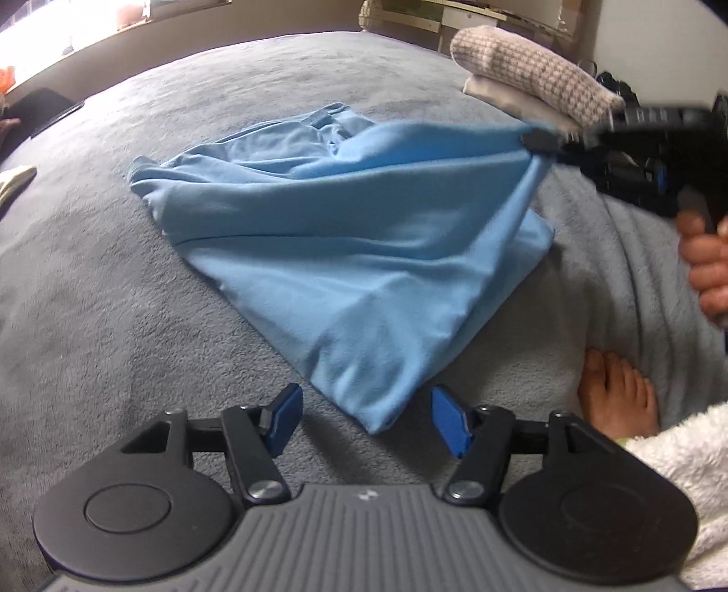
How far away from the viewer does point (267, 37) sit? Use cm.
Point (267, 37) lies at roughly 114.6 centimetres from the camera.
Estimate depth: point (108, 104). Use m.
Point (108, 104) lies at roughly 0.436 metres from the camera.
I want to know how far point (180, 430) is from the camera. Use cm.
In this image, the depth of point (180, 430) is roughly 7.8 centimetres.
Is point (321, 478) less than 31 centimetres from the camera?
Yes
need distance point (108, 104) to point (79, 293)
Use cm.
The straight-line distance between point (108, 104) and point (79, 293) is 56.8 centimetres.
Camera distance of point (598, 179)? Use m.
The distance between the lens and point (598, 179) is 0.159 metres.
